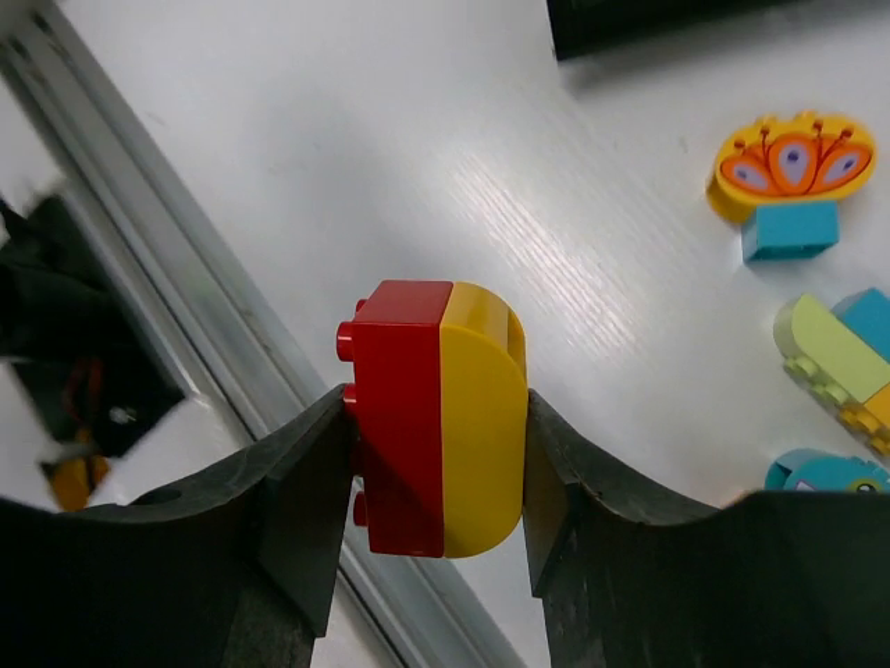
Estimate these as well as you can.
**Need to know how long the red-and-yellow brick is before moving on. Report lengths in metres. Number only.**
0.069

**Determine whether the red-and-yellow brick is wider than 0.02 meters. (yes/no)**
yes

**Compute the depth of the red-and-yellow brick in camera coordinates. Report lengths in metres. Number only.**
0.123

